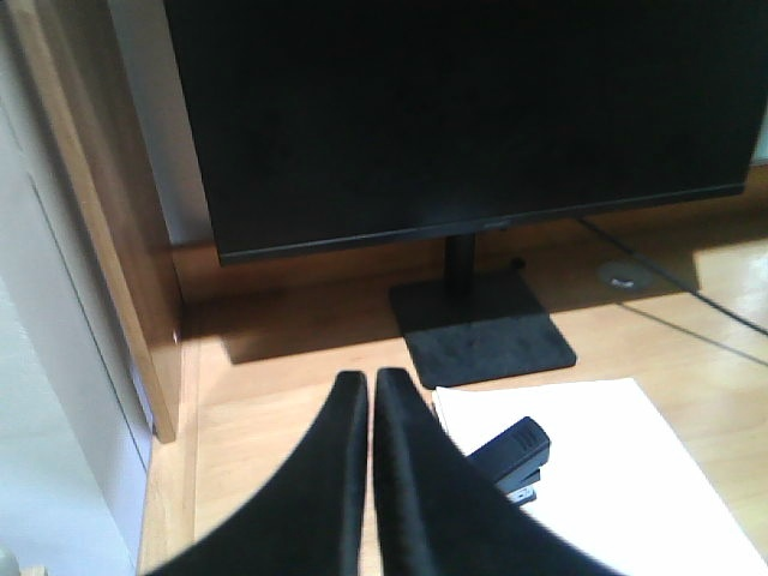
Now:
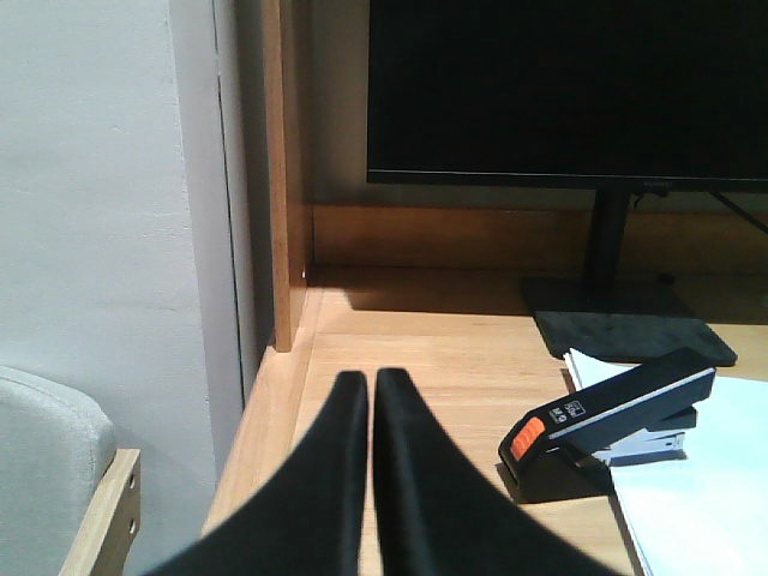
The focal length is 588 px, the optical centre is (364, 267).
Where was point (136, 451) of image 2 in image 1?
[41, 568]
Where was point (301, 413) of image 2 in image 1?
[198, 522]
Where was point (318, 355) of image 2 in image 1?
[205, 439]
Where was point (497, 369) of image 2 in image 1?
hidden
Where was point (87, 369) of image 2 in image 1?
out of view
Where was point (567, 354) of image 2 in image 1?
[434, 392]
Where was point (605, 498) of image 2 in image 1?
hidden
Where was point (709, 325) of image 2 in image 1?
[554, 319]
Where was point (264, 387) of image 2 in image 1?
[156, 496]
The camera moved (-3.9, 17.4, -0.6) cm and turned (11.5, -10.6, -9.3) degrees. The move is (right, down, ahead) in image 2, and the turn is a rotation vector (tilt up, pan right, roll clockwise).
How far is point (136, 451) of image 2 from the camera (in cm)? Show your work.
Same point in image 1: (41, 568)
Lens distortion: small
Corrected for the turn = (41, 568) rotated by (-11.5, 10.6, 9.3) degrees = (89, 645)
Shift in y = 645 - 451 = 194 px
Pixels from centre = 645 - 267 = 378 px
Depth = (focal length * move down - pixels from centre * move ahead) / shift = (588 * 17.4 - 378 * (-0.6)) / 194 = (10231.2 - (-226.8)) / 194 = 10458 / 194 = 53.9 cm
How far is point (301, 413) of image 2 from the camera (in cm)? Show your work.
Same point in image 1: (198, 522)
Lens distortion: small
Corrected for the turn = (198, 522) rotated by (-11.5, 10.6, 9.3) degrees = (248, 637)
Shift in y = 637 - 413 = 224 px
Pixels from centre = 637 - 267 = 370 px
Depth = (focal length * move down - pixels from centre * move ahead) / shift = (588 * 17.4 - 370 * (-0.6)) / 224 = (10231.2 - (-222)) / 224 = 10453.2 / 224 = 46.7 cm
